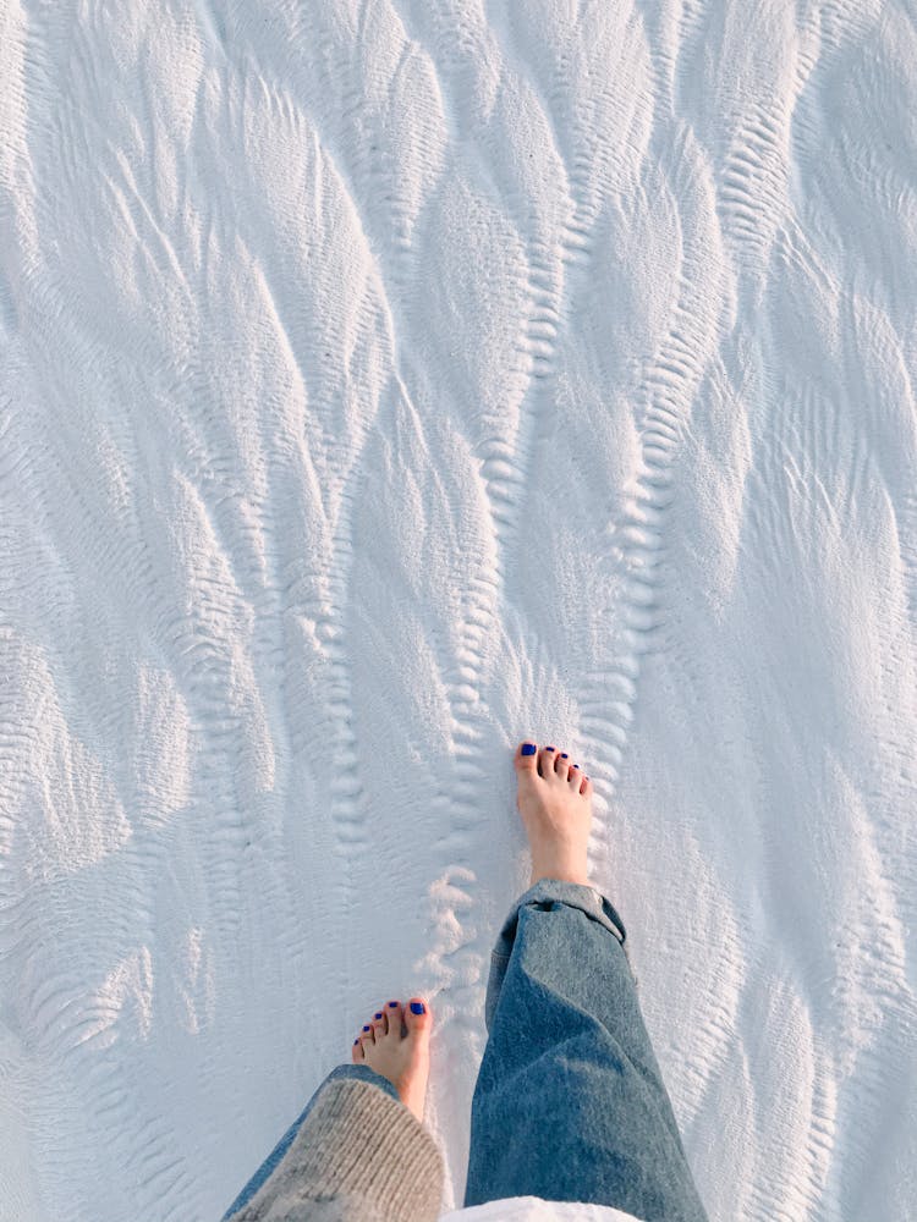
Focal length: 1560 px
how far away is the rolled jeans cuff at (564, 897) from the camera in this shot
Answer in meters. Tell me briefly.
2.26 meters from the camera.

